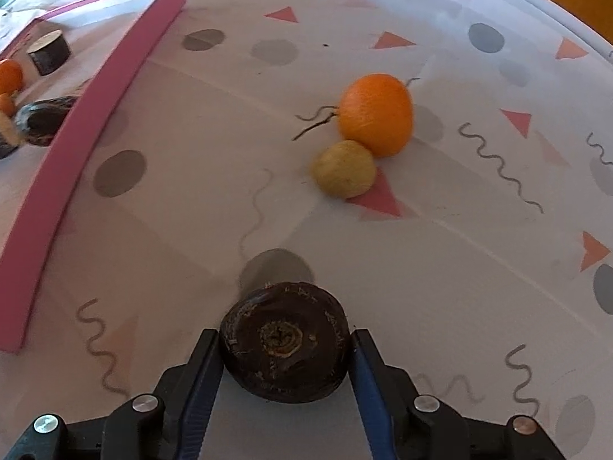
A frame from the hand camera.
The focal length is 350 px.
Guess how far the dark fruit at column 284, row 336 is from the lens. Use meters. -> 0.108
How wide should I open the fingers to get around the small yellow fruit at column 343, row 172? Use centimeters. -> 2.8
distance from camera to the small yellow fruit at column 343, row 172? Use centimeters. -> 14.2
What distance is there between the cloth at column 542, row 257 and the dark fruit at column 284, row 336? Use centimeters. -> 13.9
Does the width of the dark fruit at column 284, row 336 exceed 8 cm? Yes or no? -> No
